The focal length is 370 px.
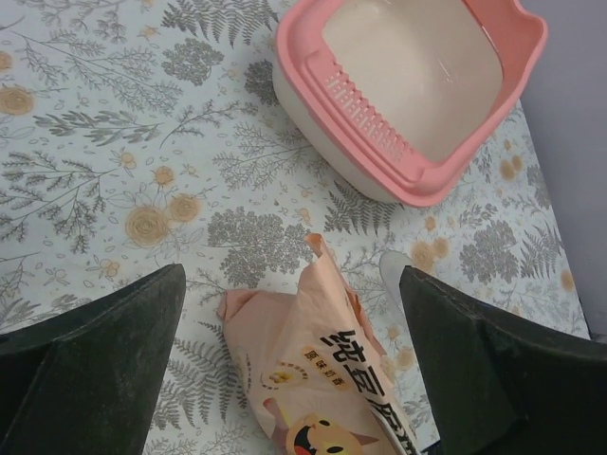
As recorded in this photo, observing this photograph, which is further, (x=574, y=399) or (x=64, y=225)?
(x=64, y=225)

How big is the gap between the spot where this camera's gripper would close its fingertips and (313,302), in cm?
10.3

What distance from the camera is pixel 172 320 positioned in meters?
0.138

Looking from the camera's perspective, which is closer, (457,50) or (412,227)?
(412,227)

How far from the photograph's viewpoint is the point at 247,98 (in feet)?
1.463

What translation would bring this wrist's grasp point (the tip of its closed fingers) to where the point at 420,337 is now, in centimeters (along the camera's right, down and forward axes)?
(4.5, 1.9, -2.1)

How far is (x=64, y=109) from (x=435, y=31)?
21.49 inches

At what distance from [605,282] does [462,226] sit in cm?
36.1

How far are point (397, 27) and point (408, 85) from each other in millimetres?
100

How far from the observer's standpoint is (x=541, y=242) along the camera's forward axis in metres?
0.671

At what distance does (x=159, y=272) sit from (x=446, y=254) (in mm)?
499

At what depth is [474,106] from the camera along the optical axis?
0.564 m

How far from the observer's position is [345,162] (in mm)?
432

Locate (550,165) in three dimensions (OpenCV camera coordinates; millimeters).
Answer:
(513, -132, 741)

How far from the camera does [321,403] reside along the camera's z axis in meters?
0.289

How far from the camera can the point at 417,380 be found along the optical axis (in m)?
0.484

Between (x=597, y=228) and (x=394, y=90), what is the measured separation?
486 millimetres

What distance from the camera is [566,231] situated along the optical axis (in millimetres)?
734

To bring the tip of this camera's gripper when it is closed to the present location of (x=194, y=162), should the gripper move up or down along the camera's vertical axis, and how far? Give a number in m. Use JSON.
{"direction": "up", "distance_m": 0.092}

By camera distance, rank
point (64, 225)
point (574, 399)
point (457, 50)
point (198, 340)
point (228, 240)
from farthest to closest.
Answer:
point (457, 50) → point (228, 240) → point (198, 340) → point (64, 225) → point (574, 399)

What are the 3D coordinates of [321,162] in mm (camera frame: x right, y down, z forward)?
(33, -88, 479)

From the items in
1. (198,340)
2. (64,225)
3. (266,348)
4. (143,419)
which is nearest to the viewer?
(143,419)

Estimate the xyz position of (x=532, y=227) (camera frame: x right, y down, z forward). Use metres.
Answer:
(0.428, -0.007, 0.667)

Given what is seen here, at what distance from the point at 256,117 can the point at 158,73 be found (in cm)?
11.7

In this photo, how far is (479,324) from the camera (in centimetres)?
8.8

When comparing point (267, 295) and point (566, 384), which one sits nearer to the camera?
point (566, 384)

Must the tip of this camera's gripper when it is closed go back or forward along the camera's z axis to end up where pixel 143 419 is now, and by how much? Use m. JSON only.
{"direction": "back", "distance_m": 0.037}
